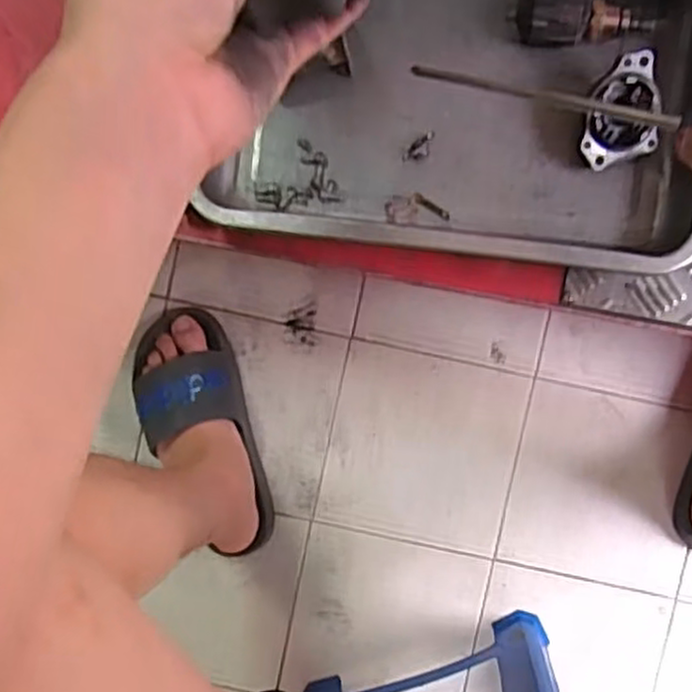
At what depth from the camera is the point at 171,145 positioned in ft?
0.799

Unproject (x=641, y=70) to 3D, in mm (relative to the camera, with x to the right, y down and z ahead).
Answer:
(215, -194, 550)

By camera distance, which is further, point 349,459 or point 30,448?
point 349,459

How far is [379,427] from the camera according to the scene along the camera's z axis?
2.525 feet

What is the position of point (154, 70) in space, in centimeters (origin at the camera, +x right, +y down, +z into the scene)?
(-5.6, -7.9, 23.5)

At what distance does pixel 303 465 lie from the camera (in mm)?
769

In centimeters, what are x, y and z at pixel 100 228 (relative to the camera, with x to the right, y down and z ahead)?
(-7.4, -3.3, 23.4)

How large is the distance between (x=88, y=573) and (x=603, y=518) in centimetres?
59.0

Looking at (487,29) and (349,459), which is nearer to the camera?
(487,29)

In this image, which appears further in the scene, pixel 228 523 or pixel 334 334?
pixel 334 334

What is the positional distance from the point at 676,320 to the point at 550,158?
0.163 meters

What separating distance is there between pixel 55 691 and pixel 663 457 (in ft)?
2.135

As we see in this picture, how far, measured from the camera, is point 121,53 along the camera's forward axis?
0.229m

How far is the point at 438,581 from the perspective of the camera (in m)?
0.747

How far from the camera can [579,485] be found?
74.6 centimetres

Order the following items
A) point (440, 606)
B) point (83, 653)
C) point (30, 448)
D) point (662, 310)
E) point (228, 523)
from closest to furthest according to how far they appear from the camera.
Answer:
point (30, 448) < point (83, 653) < point (662, 310) < point (228, 523) < point (440, 606)

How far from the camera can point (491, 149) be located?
23.52 inches

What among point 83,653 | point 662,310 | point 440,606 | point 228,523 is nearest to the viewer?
point 83,653

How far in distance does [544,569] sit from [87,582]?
1.842 feet

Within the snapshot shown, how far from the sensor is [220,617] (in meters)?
0.754

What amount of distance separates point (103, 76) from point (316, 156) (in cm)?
39.3

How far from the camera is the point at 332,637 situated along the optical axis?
0.746m

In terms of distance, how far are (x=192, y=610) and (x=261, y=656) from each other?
9.1 cm
